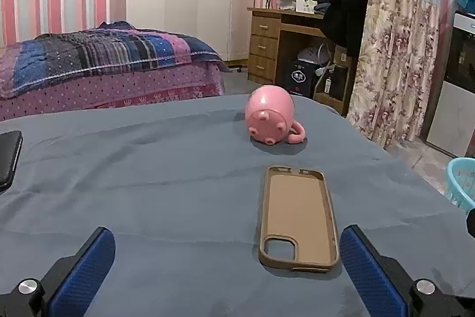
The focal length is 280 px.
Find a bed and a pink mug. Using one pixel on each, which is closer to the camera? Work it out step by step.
Bed: at (47, 69), depth ≈ 94.1 cm
Pink mug: at (270, 119), depth ≈ 39.2 cm
Comparison: 39.2 < 94.1
Answer: pink mug
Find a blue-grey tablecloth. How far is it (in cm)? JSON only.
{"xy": [159, 203], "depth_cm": 28.8}
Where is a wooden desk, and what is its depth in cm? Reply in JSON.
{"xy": [283, 47], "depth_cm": 232.7}
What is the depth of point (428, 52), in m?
1.24
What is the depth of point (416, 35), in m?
1.18
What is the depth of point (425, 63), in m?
1.27
